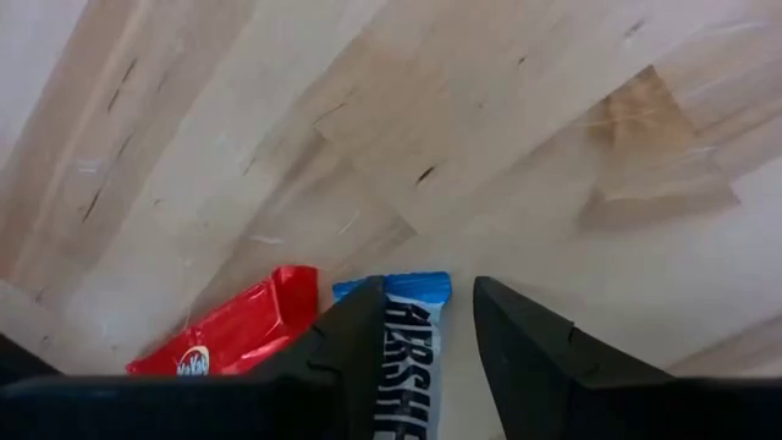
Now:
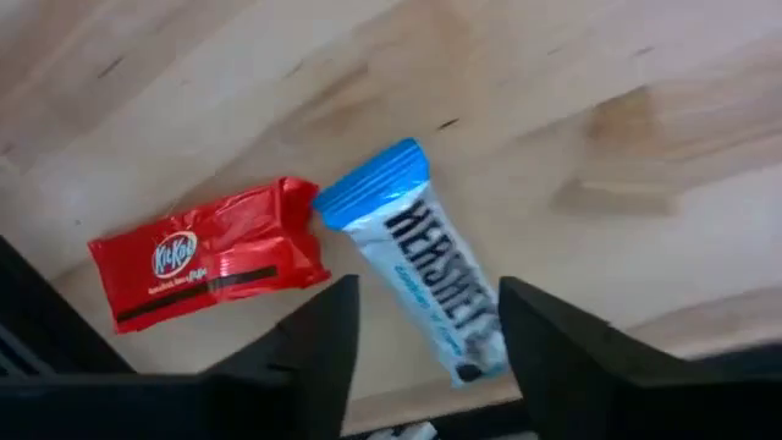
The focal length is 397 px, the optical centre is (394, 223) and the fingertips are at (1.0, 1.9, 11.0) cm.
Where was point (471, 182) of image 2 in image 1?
[475, 225]
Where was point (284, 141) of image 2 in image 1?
[267, 229]
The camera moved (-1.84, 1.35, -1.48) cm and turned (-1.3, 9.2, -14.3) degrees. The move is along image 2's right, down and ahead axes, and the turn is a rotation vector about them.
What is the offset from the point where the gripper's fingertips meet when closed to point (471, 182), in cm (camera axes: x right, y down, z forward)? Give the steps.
Match in image 1: (475, 225)
Lens distortion: small
With the camera's turn undone = (475, 225) rotated by (1.3, -9.2, 14.3) degrees = (409, 228)
Parallax in x = 409 - 471 = -62 px
Pixels from centre = 409 - 394 = 15 px
Depth = (focal length * move right - pixels from centre * move ahead) / parallax = (397 * (-1.84) - 15 * (-1.48)) / (-62) = (-730.48 - (-22.2)) / (-62) = -708.28 / (-62) = 11.4 cm
Right of the camera = (x - centre x) * depth / focal length = (471 - 394) * 11.4 / 397 = 2.2 cm
Down from the camera = (y - centre y) * depth / focal length = (182 - 223) * 11.4 / 397 = -1.2 cm
From the fingertips = (right, down, depth) - fingertips = (2.2, -1.2, 11.4) - (1.0, 1.9, 11.0) = (1.2, -3.1, 0.4) cm
Would closing now pinch that exact spot? no
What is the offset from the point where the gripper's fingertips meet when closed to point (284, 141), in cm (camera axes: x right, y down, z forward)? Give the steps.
Match in image 1: (267, 229)
Lens distortion: small
With the camera's turn undone = (267, 229) rotated by (1.3, -9.2, 14.3) degrees = (197, 178)
Parallax in x = 197 - 284 = -87 px
Pixels from centre = 197 - 394 = -197 px
Depth = (focal length * move right - pixels from centre * move ahead) / parallax = (397 * (-1.84) - (-197) * (-1.48)) / (-87) = (-730.48 - 291.56) / (-87) = -1022.04 / (-87) = 11.7 cm
Right of the camera = (x - centre x) * depth / focal length = (284 - 394) * 11.7 / 397 = -3.2 cm
Down from the camera = (y - centre y) * depth / focal length = (141 - 223) * 11.7 / 397 = -2.4 cm
From the fingertips = (right, down, depth) - fingertips = (-3.2, -2.4, 11.7) - (1.0, 1.9, 11.0) = (-4.2, -4.3, 0.7) cm
Would closing now pinch that exact spot? no
